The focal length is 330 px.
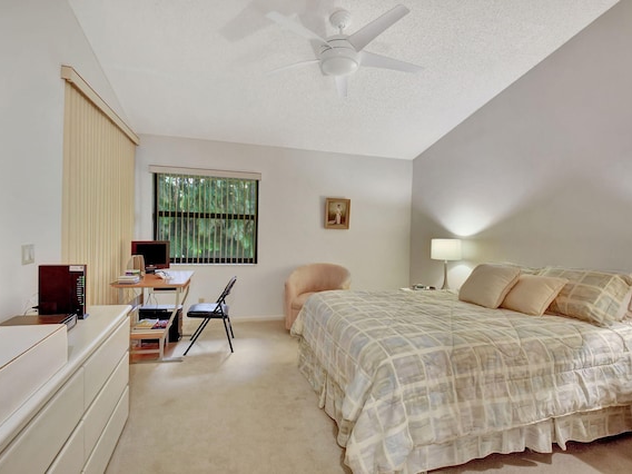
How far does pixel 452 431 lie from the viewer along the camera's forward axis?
166 centimetres

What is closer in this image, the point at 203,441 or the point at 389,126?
the point at 203,441

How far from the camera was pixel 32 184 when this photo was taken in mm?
1967

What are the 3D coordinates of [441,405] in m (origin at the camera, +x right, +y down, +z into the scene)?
(0.64, 0.86, 1.67)

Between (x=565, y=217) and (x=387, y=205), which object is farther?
(x=387, y=205)

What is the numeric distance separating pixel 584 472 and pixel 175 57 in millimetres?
4183

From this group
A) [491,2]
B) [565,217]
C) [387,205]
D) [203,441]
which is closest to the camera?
[203,441]

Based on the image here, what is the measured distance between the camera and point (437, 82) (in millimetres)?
3424

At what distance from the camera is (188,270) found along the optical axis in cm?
426

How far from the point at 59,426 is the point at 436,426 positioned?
5.32 ft

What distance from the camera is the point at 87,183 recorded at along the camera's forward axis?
2.84 m

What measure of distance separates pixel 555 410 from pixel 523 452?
339 mm

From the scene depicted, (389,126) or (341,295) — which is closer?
(341,295)

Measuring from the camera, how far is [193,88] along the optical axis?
3.39 metres

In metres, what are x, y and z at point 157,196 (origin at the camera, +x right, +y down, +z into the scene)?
(-2.09, -0.53, 4.28)

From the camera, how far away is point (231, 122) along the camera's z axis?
4.03 meters

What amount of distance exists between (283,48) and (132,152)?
93.9 inches

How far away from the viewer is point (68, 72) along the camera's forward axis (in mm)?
2339

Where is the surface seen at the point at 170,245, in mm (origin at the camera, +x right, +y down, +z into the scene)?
(-1922, 110, 4302)

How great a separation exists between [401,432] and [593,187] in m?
2.62

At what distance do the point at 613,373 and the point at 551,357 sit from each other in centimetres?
51

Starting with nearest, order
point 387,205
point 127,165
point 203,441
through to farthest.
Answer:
point 203,441
point 127,165
point 387,205

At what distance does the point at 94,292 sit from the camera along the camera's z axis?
117 inches
